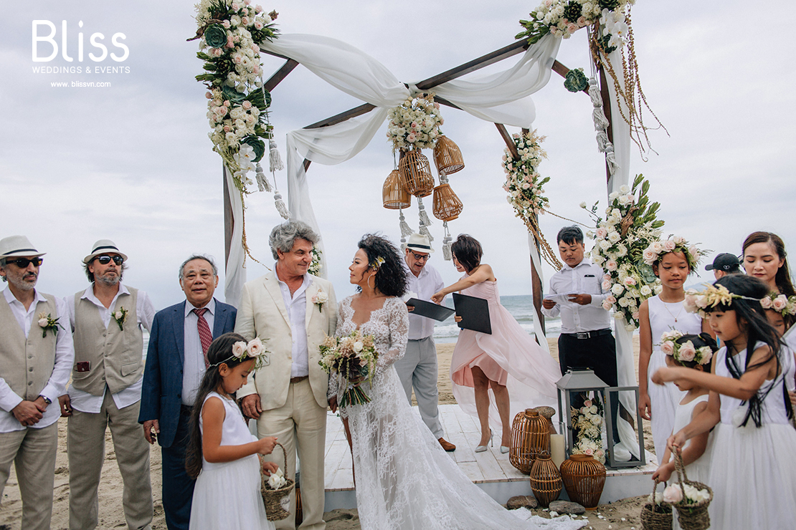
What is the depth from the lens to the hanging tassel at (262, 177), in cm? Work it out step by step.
Edges: (256, 163), (269, 191)
Real size across the line of sight ≈ 30.1 cm
Size in the image = √((269 - 256)² + (191 - 163)²) = 31 px
Focal length ≈ 490 px
Distance from the camera = focal length · real size / size in the image = 490 · 30.1 / 31 = 475.8 cm
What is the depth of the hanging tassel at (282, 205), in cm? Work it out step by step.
Edges: (274, 191), (288, 219)
Real size across the line of sight ≈ 32.3 cm
Size in the image = √((288 - 274)² + (219 - 191)²) = 31 px
Distance from the camera = focal length · real size / size in the image = 490 · 32.3 / 31 = 510.5 cm
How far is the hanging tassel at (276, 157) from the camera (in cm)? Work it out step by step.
Edges: (272, 138), (274, 171)
Real size across the line of sight ≈ 32.8 cm
Size in the image = √((274 - 272)² + (171 - 138)²) = 33 px
Distance from the camera = focal length · real size / size in the image = 490 · 32.8 / 33 = 487.0 cm
